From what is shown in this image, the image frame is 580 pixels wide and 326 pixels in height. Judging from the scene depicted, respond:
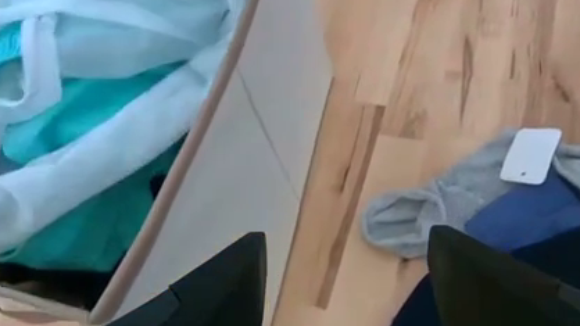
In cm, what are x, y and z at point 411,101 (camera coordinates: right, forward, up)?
(11.6, 42.5, 5.8)

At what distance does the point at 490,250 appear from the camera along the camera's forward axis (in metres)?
0.089

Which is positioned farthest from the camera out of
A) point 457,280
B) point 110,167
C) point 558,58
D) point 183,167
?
point 558,58

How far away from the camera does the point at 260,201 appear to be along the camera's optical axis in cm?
30.5

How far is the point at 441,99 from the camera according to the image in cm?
41.8

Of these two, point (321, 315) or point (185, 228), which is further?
point (321, 315)

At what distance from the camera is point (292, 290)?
0.372 metres

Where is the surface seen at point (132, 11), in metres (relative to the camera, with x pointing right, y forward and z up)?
(-0.095, 0.275, 0.091)

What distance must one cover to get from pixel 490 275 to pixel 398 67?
396mm

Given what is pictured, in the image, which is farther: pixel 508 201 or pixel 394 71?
pixel 394 71

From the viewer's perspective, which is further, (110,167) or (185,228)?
(110,167)

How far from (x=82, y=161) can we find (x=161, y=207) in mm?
76

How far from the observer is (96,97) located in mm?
276

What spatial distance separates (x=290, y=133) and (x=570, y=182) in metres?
0.212

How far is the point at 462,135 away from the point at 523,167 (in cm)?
6.6

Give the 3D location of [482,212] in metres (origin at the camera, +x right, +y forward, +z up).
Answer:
(0.150, 0.343, -0.039)

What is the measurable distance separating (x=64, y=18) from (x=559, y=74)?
397 millimetres

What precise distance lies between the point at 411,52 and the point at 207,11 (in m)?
0.240

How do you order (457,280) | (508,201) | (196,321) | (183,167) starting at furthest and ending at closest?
(508,201) → (183,167) → (457,280) → (196,321)

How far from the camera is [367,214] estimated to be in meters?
0.376

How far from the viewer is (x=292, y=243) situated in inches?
15.45

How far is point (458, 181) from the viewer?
0.364 m

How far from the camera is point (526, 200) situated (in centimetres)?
33.2
